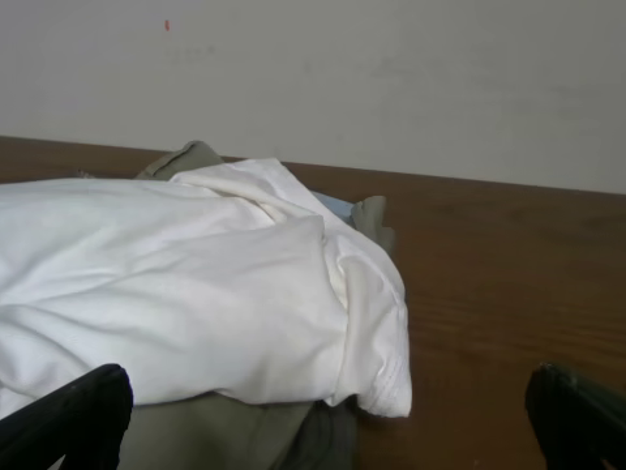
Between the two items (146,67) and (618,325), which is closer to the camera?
(618,325)

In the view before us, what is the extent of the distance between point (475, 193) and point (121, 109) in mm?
502

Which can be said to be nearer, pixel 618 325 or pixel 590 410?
pixel 590 410

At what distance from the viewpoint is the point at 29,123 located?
0.604 metres

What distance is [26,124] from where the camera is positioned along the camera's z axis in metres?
0.604

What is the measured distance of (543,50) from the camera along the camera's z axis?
0.527 m

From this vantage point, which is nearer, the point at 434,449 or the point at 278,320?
the point at 278,320

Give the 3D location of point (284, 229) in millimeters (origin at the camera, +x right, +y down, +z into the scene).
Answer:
(-17, -4, 267)

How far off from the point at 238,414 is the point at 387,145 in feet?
1.573

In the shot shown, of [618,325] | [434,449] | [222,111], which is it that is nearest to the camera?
[434,449]

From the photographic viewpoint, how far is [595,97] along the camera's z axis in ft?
1.816

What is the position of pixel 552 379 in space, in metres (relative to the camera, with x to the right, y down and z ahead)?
(0.049, 0.030, 0.084)

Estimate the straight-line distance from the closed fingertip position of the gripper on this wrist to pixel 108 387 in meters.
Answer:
0.046

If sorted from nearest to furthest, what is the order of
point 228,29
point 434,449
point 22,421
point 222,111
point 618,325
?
point 22,421, point 434,449, point 618,325, point 228,29, point 222,111

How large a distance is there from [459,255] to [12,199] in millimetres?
391

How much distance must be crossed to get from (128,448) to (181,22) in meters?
0.506

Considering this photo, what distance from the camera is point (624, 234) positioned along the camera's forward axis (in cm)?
52.0

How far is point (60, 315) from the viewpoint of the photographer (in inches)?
7.86

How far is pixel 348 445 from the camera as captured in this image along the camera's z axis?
24.9 cm

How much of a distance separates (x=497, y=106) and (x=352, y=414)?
473 millimetres

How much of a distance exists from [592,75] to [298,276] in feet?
1.781

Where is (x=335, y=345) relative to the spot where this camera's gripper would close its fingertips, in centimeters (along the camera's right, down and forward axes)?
(0.8, 2.2, 11.8)

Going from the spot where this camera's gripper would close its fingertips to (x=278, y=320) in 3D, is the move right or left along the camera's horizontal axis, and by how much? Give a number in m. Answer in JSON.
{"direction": "left", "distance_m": 0.020}

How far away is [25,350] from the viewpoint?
0.174 meters

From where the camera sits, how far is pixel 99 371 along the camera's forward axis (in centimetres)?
8.7

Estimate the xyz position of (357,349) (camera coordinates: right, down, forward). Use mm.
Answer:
(23, 58, 214)

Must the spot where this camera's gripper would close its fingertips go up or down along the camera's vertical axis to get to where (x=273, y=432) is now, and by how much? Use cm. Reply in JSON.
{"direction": "down", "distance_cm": 5.8}
